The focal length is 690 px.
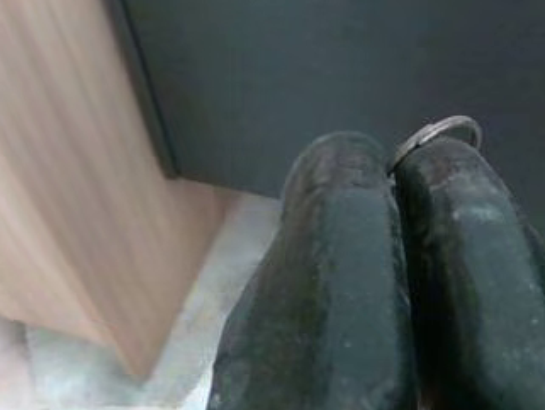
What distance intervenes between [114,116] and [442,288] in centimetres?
65.0

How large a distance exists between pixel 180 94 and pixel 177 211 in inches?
8.67

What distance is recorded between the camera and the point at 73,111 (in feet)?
2.043

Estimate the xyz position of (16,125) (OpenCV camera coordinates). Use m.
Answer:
(-0.204, -0.066, 0.561)

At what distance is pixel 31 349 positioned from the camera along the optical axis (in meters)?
0.951

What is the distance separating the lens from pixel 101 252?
72.8 centimetres

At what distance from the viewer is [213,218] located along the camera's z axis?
3.199ft

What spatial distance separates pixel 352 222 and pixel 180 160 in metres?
0.723

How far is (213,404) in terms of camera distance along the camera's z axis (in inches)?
2.53

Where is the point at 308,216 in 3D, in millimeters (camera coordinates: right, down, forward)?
(4, 1, 69)

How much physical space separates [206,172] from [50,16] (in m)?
0.272

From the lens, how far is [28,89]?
56.1cm

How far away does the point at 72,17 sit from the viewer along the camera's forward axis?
23.04 inches

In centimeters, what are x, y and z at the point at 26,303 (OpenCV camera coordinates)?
(-27.5, 10.7, 81.2)

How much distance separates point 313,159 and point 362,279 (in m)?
0.024

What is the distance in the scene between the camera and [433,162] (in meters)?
0.080

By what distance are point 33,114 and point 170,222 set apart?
0.307m

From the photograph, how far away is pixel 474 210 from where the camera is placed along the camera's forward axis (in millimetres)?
69
